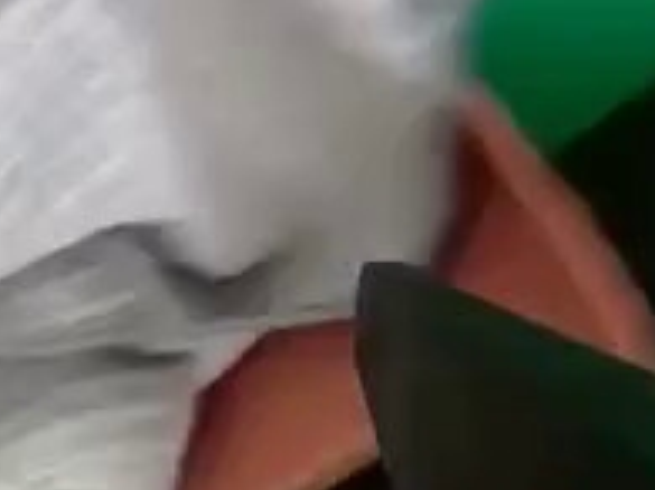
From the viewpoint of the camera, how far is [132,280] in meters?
0.20

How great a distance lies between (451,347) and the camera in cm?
9.7

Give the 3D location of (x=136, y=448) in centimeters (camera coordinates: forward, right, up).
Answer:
(22.9, -4.0, -4.2)

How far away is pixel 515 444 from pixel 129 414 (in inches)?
5.76

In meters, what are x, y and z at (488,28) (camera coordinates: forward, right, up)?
(0.274, 0.037, 0.052)

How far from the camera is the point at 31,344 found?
8.02 inches

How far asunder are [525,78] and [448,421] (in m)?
0.20

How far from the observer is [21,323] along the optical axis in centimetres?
20.0

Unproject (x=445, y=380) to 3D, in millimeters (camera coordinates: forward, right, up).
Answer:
(98, 9, -11)

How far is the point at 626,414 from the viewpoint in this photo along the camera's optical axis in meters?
0.08

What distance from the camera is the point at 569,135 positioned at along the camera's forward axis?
29.4cm

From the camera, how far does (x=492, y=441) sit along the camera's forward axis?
0.302 feet

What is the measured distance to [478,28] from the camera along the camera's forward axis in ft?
0.90

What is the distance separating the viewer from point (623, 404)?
8.3cm
